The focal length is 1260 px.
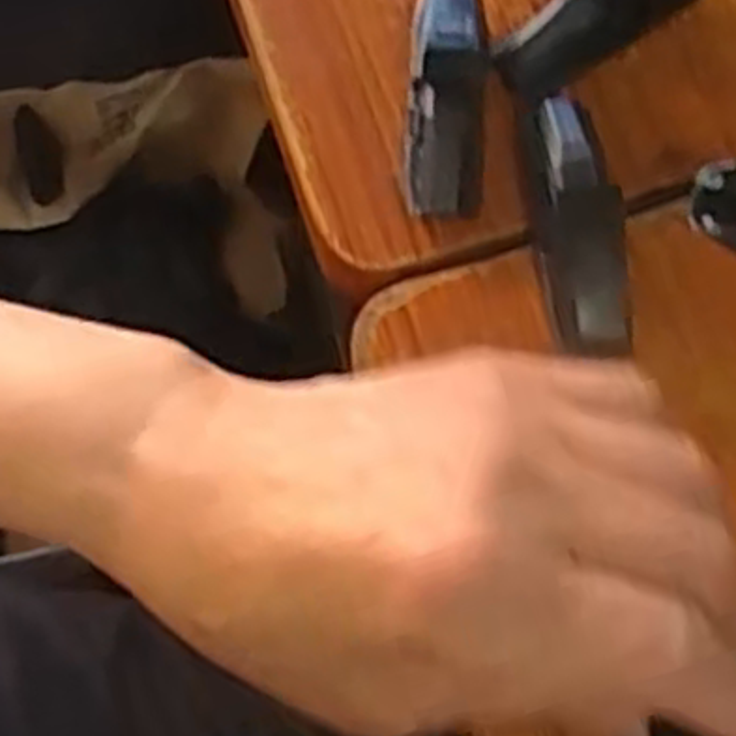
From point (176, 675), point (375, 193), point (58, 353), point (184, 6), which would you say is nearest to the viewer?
point (58, 353)

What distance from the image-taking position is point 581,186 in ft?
1.06

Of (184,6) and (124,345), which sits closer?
(124,345)

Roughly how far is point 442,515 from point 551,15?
166 millimetres

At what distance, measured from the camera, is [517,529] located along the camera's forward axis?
0.818 ft

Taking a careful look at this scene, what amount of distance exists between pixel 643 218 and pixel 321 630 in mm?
152

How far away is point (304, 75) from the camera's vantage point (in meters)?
0.36

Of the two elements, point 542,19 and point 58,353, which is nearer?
point 58,353

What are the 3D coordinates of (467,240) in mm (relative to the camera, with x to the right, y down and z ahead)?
(27, -35, 345)

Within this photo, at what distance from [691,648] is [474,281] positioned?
125mm

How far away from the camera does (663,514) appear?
0.869ft

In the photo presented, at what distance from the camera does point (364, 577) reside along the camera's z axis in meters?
0.26

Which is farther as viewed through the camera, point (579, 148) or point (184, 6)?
point (184, 6)

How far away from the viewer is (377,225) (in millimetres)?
345

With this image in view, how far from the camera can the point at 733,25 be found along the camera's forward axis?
1.221 ft

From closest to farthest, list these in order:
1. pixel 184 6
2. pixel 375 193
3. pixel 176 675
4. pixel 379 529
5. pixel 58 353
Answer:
pixel 379 529, pixel 58 353, pixel 375 193, pixel 176 675, pixel 184 6

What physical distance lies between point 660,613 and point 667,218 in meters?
0.13

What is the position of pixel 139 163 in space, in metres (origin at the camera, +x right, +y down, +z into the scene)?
(-0.171, -0.155, 0.946)

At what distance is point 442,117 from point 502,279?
4.7 centimetres

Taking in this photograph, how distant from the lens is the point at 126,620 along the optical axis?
0.44 meters

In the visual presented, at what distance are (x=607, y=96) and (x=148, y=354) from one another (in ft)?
0.50

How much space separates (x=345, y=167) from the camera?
13.84 inches

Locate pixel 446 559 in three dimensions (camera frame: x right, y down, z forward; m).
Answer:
(0.015, 0.035, 0.246)
